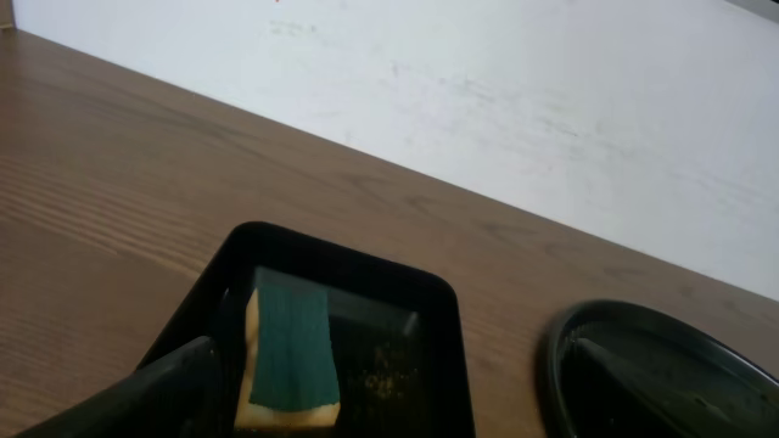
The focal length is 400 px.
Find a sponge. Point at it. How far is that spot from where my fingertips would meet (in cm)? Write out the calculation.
Where the fingertips would meet: pixel (388, 360), depth ≈ 9.5 cm
Sponge: pixel (290, 396), depth ≈ 22.1 cm
Ahead = object depth - fingertip depth = 22.1 - 9.5 = 12.6 cm
Right of the fingertips ≈ -5.7 cm
Down from the fingertips ≈ 6.5 cm
Total distance = √(ahead² + right² + down²) = √(12.6² + (-5.7)² + 6.5²) = 15.3 cm
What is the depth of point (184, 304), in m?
0.23
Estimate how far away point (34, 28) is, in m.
0.55
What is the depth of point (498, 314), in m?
0.40
